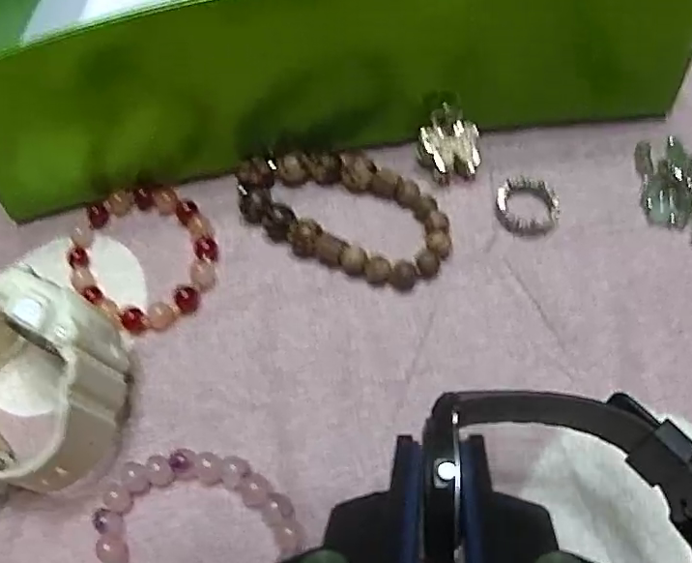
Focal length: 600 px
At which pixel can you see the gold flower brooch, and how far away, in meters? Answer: (451, 140), 0.20 meters
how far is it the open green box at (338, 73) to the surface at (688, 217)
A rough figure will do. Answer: Approx. 0.13 meters
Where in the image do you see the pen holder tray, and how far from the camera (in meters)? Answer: Not in this picture
